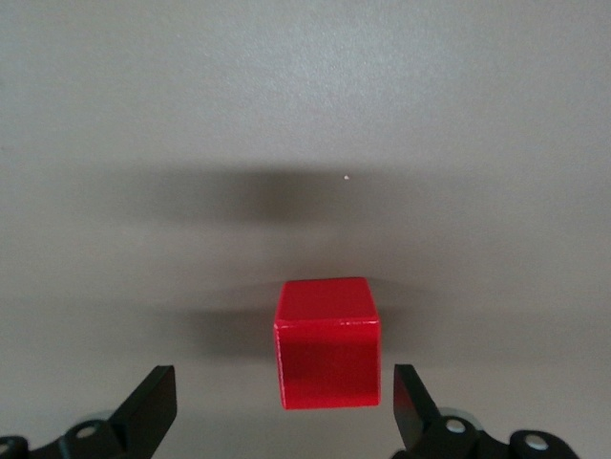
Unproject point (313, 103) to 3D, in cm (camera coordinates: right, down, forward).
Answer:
(0.3, -6.6, 18.9)

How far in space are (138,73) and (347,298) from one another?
156 millimetres

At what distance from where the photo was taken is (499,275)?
21.6 centimetres

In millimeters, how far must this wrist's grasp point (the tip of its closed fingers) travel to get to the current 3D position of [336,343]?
27

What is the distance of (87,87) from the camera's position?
0.612 ft

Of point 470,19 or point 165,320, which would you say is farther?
point 165,320

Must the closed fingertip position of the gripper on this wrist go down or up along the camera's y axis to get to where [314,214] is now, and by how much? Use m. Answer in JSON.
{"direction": "up", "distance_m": 0.073}

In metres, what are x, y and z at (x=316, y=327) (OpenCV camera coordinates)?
(0.004, 0.043, 0.172)

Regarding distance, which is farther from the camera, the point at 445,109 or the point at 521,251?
the point at 521,251

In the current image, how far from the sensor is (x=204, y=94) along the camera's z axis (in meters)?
0.188

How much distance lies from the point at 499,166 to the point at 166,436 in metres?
0.268

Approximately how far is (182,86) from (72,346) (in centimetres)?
17.2

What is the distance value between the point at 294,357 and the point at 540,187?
0.160 metres

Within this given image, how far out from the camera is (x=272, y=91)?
188 mm

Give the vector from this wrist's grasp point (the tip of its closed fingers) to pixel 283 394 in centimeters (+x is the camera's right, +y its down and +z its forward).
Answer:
(-0.2, 1.6, 1.6)

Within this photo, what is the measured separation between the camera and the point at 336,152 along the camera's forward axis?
19.6 cm

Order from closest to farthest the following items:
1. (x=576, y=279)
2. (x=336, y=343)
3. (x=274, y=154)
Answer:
(x=336, y=343) → (x=274, y=154) → (x=576, y=279)

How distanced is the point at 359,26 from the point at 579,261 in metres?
0.181

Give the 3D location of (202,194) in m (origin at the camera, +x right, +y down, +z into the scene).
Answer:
(-0.058, -0.021, 0.202)

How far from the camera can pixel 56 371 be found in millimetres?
233

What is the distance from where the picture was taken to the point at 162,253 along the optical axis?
0.211m

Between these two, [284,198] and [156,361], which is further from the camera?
[156,361]

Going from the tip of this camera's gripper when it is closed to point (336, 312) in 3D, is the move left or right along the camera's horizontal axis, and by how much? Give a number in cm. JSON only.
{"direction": "right", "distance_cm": 2.4}

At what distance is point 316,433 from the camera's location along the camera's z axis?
0.811 ft

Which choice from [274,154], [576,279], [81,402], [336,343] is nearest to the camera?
[336,343]

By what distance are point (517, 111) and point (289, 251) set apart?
14.2 centimetres

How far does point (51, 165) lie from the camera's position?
197 mm
